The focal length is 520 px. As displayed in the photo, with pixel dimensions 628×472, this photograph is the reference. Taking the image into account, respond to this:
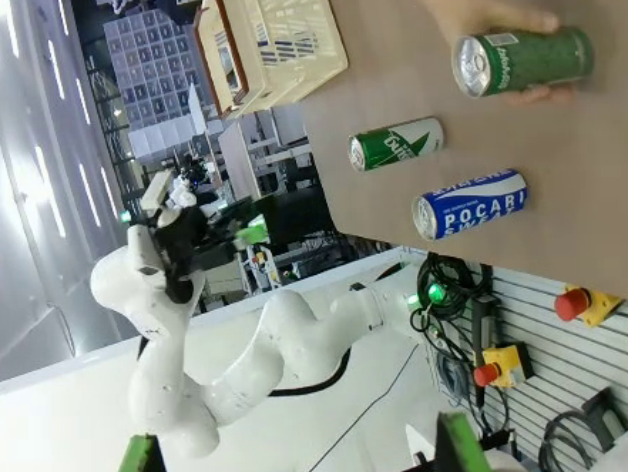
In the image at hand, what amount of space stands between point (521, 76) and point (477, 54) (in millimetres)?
45

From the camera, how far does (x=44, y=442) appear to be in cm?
146.2

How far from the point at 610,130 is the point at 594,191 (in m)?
0.075

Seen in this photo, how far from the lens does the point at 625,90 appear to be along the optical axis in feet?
1.345

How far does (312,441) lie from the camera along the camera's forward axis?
155.6 centimetres

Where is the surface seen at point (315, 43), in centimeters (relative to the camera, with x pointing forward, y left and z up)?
(89.2, -0.5, 34.6)

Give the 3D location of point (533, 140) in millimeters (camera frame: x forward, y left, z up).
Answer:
(562, -255, 113)

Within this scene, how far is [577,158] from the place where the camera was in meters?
0.504

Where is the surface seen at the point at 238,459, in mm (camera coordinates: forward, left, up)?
(1514, 235, -700)

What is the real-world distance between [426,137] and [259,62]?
1.109ft

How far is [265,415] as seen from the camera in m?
1.543

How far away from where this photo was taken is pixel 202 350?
61.47 inches

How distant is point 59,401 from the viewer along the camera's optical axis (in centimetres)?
148.2

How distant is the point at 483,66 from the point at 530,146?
22.3 cm

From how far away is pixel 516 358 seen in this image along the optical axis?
2.939ft

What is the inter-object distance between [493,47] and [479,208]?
0.715 ft

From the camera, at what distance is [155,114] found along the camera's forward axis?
504.9 cm
